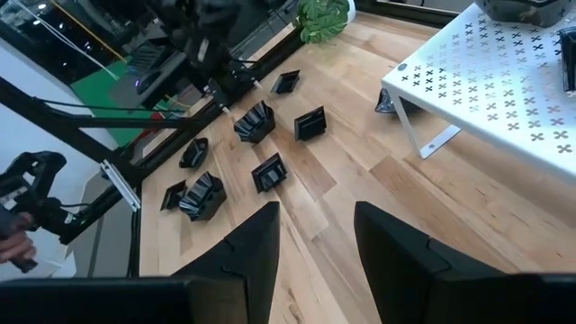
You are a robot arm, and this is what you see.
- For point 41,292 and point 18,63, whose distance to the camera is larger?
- My answer is point 18,63.
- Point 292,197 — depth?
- Approximately 18.4in.
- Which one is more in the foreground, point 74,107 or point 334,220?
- It looks like point 334,220 is nearer.
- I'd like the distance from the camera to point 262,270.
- Maybe 2.8in.
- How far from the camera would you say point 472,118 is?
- 8.8in or so.
